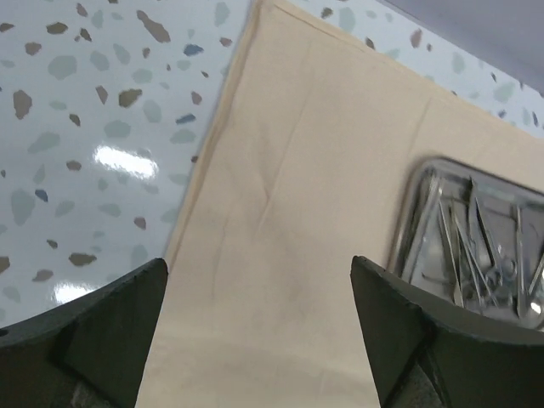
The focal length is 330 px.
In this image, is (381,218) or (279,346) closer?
(279,346)

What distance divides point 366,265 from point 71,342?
97 millimetres

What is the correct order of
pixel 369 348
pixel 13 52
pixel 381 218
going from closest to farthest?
pixel 369 348 < pixel 13 52 < pixel 381 218

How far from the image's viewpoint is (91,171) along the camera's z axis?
10.13 inches

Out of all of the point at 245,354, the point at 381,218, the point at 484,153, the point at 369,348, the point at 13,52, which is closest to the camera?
the point at 369,348

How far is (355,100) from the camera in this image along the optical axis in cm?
31.9

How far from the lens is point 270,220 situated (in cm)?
30.2

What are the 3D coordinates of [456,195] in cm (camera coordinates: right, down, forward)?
(19.5, -1.2, 35.8)

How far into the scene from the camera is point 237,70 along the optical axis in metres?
0.28

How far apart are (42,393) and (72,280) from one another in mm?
222

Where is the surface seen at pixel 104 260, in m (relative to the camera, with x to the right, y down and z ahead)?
(-0.138, 0.043, 0.264)

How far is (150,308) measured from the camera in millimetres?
126

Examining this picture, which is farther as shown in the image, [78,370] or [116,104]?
[116,104]

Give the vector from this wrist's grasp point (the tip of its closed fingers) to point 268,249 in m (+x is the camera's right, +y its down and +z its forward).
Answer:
(0.000, 0.014, 0.154)

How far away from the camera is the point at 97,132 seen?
257 millimetres

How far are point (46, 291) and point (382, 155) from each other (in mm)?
317

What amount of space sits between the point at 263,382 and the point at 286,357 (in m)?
0.03

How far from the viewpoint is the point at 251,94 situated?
29.0 centimetres

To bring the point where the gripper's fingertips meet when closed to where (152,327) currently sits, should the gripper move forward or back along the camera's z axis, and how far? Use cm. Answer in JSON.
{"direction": "back", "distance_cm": 1.9}

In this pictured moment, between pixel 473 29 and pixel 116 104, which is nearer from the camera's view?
pixel 116 104

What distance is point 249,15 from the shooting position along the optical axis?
0.28 meters

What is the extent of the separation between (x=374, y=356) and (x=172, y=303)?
0.681 ft

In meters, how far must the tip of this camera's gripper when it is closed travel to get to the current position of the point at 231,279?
0.15

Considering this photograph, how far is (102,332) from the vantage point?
0.09 metres

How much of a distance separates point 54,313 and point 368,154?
293mm

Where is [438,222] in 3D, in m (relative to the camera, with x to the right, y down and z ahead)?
(0.173, 0.017, 0.354)

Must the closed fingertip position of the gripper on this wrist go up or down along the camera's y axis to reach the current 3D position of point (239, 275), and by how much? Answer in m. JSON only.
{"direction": "down", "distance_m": 0.037}
